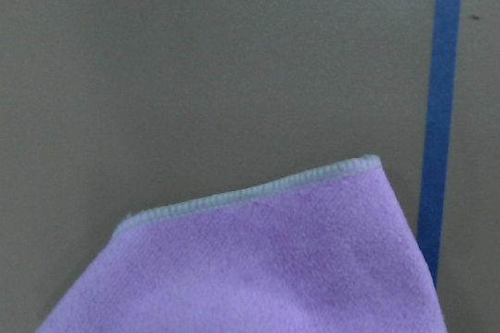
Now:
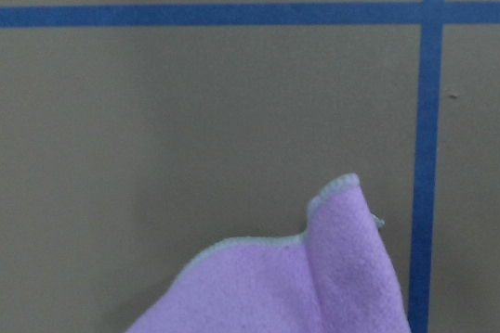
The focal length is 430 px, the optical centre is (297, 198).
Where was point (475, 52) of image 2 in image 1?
out of view
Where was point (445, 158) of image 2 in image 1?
[464, 89]
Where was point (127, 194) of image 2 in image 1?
[92, 124]
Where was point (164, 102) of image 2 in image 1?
[137, 16]
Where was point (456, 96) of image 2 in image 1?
[479, 17]
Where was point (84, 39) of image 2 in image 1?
out of view
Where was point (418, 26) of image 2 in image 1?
out of view
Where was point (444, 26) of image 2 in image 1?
out of view
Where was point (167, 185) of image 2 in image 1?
[139, 114]
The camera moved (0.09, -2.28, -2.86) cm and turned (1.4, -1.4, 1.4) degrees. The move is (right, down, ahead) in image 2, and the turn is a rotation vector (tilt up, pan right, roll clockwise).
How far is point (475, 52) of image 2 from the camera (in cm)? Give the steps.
Same point in image 1: out of view, so can't triangulate
Depth: about 19.7 cm
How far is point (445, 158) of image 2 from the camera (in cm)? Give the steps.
Same point in image 1: (464, 89)
Lens distortion: small
Without the rotation = (464, 89) rotated by (-1.4, 1.4, -1.4) degrees = (473, 95)
Parallax in y = 95 - 158 = -63 px
Pixels from centre = 95 - 198 = -103 px
Depth = (focal length * move down - pixels from centre * move ahead) / parallax = (430 * (-2.28) - (-103) * (-2.86)) / (-63) = (-980.4 - 294.58) / (-63) = -1274.98 / (-63) = 20.2 cm
